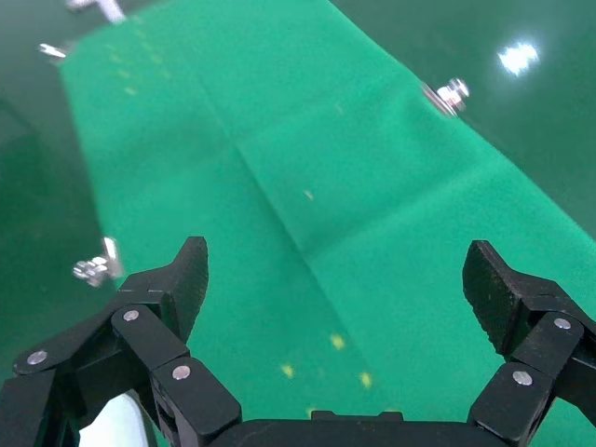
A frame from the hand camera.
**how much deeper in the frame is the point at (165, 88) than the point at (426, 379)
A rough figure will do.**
37 centimeters

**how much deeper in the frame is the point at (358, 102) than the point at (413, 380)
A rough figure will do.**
21 centimeters

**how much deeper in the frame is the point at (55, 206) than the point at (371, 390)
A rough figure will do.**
86 centimeters

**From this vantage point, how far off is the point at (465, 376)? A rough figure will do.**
44 centimeters

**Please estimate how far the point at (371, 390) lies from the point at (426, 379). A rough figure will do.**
6 centimeters

